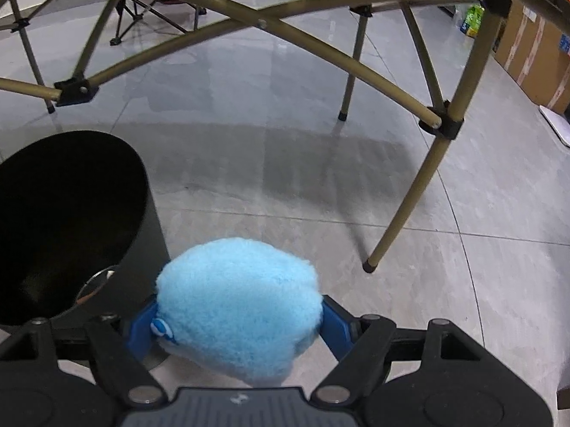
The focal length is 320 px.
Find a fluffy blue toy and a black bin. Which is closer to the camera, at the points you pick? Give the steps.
Fluffy blue toy: pixel (237, 306), depth ≈ 11.7 cm
Black bin: pixel (51, 225), depth ≈ 36.8 cm
Depths: 11.7 < 36.8
Closer to the camera: fluffy blue toy
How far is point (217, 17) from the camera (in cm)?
118.8
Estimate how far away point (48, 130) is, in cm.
72.9
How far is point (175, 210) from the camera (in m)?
0.580
